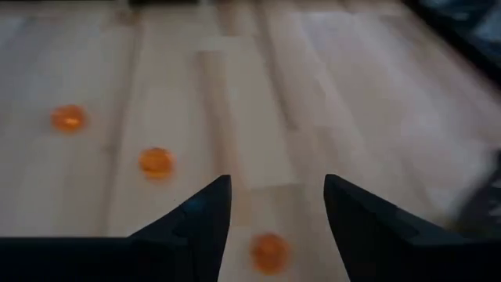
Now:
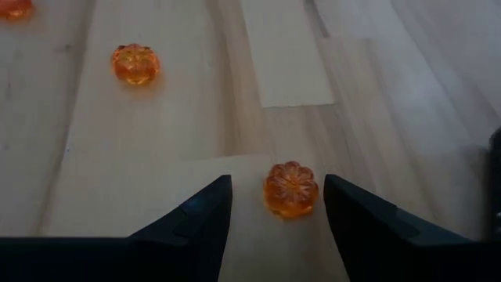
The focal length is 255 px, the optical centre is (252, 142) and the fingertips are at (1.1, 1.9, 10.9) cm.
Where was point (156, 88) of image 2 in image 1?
[170, 178]
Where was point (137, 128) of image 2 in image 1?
[157, 210]
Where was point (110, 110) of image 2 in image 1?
[137, 197]
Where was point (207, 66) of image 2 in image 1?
[207, 157]
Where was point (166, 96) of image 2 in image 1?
[178, 184]
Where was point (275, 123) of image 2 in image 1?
[256, 201]
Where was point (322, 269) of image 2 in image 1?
out of view
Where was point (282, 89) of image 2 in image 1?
[261, 173]
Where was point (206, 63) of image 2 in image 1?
[206, 155]
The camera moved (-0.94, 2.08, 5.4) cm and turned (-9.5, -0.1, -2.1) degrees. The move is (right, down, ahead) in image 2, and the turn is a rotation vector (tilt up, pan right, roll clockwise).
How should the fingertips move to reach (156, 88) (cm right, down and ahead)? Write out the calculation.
In image 1: (170, 178)
Lens distortion: small
Without the rotation = (170, 178) rotated by (9.5, 0.1, 2.1) degrees = (171, 132)
Disparity in y = 132 − 88 = 44 px
Pixels from centre = 132 − 142 = -10 px
Depth = (focal length × move down − pixels from centre × move ahead) ÷ disparity = (255 × 2.08 − (-10) × 5.4) ÷ 44 = (530.4 − (-54)) ÷ 44 = 584.4 ÷ 44 = 13.3 cm
Right of the camera = (x − centre x) × depth ÷ focal length = (156 − 252) × 13.3 ÷ 255 = -5.0 cm
Down from the camera = (y − centre y) × depth ÷ focal length = (88 − 142) × 13.3 ÷ 255 = -2.8 cm
From the fingertips = (right, down, depth) − fingertips = (-5.0, -2.8, 13.3) − (1.1, 1.9, 10.9) = (-6.1, -4.7, 2.4) cm
If I closed now, would that point be between the fingertips? no
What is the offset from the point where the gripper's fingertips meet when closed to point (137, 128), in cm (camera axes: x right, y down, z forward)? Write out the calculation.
In image 1: (157, 210)
Lens distortion: small
Without the rotation = (157, 210) rotated by (9.5, 0.1, 2.1) degrees = (159, 163)
Disparity in y = 163 − 128 = 35 px
Pixels from centre = 163 − 142 = 21 px
Depth = (focal length × move down − pixels from centre × move ahead) ÷ disparity = (255 × 2.08 − 21 × 5.4) ÷ 35 = (530.4 − 113.4) ÷ 35 = 417 ÷ 35 = 11.9 cm
Right of the camera = (x − centre x) × depth ÷ focal length = (137 − 252) × 11.9 ÷ 255 = -5.4 cm
Down from the camera = (y − centre y) × depth ÷ focal length = (128 − 142) × 11.9 ÷ 255 = -0.7 cm
From the fingertips = (right, down, depth) − fingertips = (-5.4, -0.7, 11.9) − (1.1, 1.9, 10.9) = (-6.5, -2.6, 1.0) cm
If I closed now, would that point be between the fingertips? no
